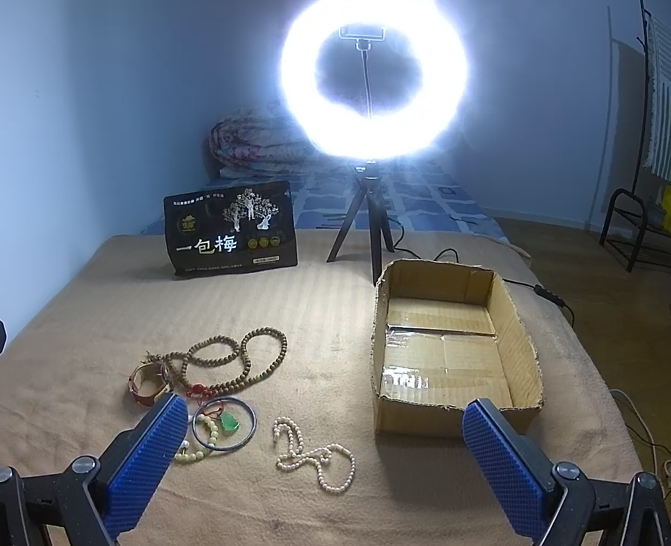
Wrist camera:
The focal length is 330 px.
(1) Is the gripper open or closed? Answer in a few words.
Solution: It is open.
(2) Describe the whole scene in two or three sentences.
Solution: A surface covered with a tan cloth holds beaded jewelry, a bangle, an open cardboard box and a black package with Chinese writing. Behind them, a bright ring light stands on a black tripod, with patterned blue bedding further back. Two gripper fingers with blue pads reach in from the bottom of the view.
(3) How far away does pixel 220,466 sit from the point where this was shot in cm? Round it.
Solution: 27 cm.
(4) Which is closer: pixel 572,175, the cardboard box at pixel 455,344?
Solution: Should be the cardboard box at pixel 455,344.
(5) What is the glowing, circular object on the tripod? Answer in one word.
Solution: Light
